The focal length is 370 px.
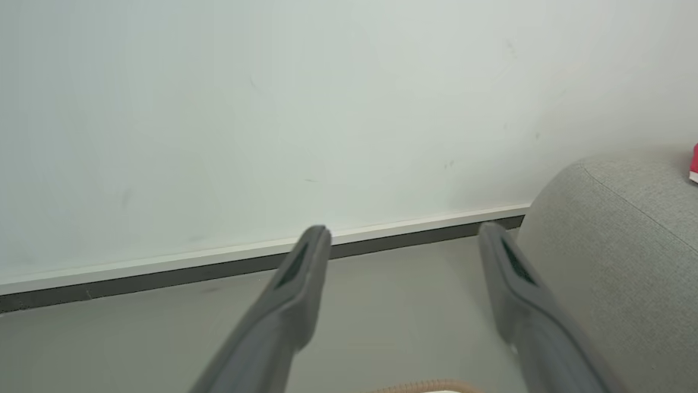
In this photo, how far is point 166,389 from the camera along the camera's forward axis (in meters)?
0.562

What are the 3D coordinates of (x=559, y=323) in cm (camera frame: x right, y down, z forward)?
(4.0, 2.4, 6.6)

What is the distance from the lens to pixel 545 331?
6.5cm

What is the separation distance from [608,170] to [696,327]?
0.226m

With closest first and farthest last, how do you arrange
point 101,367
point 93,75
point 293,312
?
1. point 293,312
2. point 93,75
3. point 101,367

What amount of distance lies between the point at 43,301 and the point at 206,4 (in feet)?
1.852

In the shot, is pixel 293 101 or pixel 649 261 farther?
pixel 293 101

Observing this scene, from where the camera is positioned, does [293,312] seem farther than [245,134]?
No

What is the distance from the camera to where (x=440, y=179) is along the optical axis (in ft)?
2.450

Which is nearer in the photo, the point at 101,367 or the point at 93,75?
the point at 93,75

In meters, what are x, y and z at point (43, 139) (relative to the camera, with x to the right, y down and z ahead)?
(-0.409, -0.077, 0.540)

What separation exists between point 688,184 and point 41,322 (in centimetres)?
99.2

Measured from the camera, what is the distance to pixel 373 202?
2.424 feet

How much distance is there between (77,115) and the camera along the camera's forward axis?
534 mm

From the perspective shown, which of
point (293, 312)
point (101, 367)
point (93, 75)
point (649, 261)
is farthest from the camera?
point (101, 367)

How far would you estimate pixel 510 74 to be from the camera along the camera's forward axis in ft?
2.133

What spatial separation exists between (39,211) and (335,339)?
0.490m

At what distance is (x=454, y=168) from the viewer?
740 mm

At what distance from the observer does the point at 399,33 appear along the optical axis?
0.569 metres

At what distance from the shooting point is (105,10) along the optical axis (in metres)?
0.477

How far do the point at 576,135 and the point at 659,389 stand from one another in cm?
56.7

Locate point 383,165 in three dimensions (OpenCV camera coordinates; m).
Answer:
(0.067, -0.058, 0.694)

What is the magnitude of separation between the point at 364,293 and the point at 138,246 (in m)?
0.400
